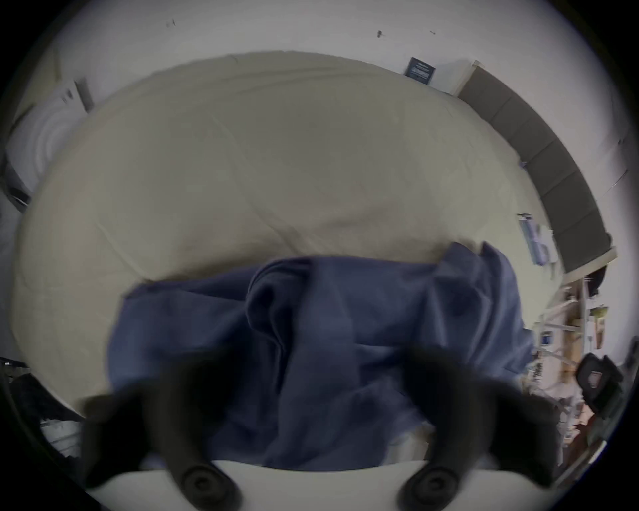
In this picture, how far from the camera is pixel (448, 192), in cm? 26.4 centimeters
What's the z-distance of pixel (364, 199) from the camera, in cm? 18.4 centimeters
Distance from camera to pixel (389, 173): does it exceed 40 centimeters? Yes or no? No
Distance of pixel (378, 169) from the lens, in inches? 8.0 inches
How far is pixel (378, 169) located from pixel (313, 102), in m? 0.137 meters
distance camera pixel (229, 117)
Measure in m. 0.163 meters
